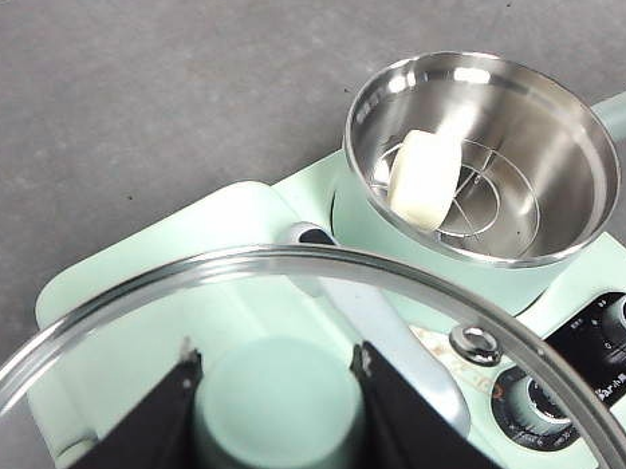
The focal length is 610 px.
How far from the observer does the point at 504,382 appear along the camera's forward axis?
0.366m

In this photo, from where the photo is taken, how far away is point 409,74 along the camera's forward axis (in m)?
0.377

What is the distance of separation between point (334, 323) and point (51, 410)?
0.154 metres

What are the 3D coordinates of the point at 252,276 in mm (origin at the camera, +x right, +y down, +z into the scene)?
(-18, 12, 179)

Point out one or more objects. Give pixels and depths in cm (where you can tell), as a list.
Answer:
- smooth cream-white bun (425, 180): 36.5 cm
- glass lid (109, 355)
- steamer (539, 127): 39.2 cm

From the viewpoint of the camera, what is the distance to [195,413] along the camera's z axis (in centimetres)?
9.5

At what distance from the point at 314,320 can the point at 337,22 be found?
397mm

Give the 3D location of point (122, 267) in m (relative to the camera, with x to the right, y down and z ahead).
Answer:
(-0.111, 0.019, 0.351)

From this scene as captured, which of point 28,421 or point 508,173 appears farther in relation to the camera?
point 508,173

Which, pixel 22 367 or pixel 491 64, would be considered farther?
pixel 491 64

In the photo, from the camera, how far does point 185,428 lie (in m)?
0.091

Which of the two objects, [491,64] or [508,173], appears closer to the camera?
[491,64]

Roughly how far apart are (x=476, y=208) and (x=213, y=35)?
0.326 metres

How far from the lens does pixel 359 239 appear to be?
1.194ft

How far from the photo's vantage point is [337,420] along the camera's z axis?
99 millimetres

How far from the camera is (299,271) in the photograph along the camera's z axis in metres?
0.180

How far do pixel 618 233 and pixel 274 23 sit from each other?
1.221 feet

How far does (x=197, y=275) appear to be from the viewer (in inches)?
6.76
